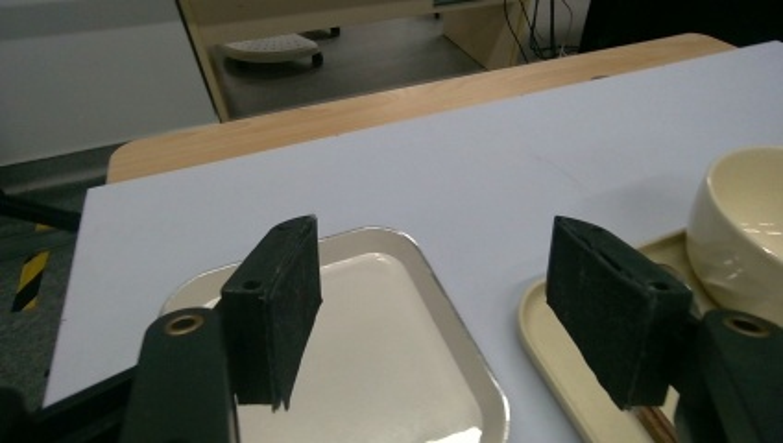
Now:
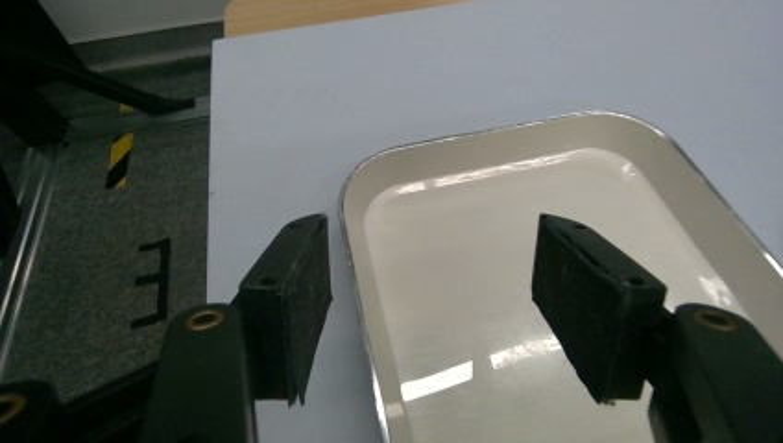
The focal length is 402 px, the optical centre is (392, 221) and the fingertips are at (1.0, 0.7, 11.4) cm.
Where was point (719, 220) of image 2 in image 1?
[442, 304]
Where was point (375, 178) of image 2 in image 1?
[192, 296]
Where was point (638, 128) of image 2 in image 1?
[396, 236]
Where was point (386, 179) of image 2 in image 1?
[203, 296]
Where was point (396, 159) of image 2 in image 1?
[210, 279]
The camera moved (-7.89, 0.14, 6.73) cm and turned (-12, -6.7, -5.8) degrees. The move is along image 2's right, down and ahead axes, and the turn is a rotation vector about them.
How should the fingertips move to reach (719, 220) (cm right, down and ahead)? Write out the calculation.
Same point in image 1: (442, 304)
Lens distortion: small
Without the rotation = (442, 304) rotated by (12, 6.7, 5.8) degrees = (485, 226)
Disparity in x = 485 - 719 = -234 px
Pixels from centre = 485 - 392 = 93 px
Depth = (focal length · move right - pixels from centre · move ahead) / disparity = (402 · (-7.89) - 93 · 6.73) / (-234) = (-3171.78 - 625.89) / (-234) = -3797.67 / (-234) = 16.2 cm
Right of the camera = (x - centre x) · depth / focal length = (719 - 392) · 16.2 / 402 = 13.2 cm
Down from the camera = (y - centre y) · depth / focal length = (220 - 221) · 16.2 / 402 = 0.0 cm
Offset = (right, down, depth) - fingertips = (13.2, 0.0, 16.2) - (1.0, 0.7, 11.4) = (12.2, -0.7, 4.8) cm
Between the fingers? no
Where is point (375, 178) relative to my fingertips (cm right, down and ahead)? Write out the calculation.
Same point in image 1: (192, 296)
Lens distortion: small
Without the rotation = (192, 296) rotated by (12, 6.7, 5.8) degrees = (248, 192)
Disparity in x = 248 - 375 = -127 px
Pixels from centre = 248 - 392 = -144 px
Depth = (focal length · move right - pixels from centre · move ahead) / disparity = (402 · (-7.89) - (-144) · 6.73) / (-127) = (-3171.78 - (-969.12)) / (-127) = -2202.66 / (-127) = 17.3 cm
Right of the camera = (x - centre x) · depth / focal length = (375 - 392) · 17.3 / 402 = -0.7 cm
Down from the camera = (y - centre y) · depth / focal length = (178 - 221) · 17.3 / 402 = -1.9 cm
Offset = (right, down, depth) - fingertips = (-0.7, -1.9, 17.3) - (1.0, 0.7, 11.4) = (-1.7, -2.6, 5.9) cm
Between the fingers? no
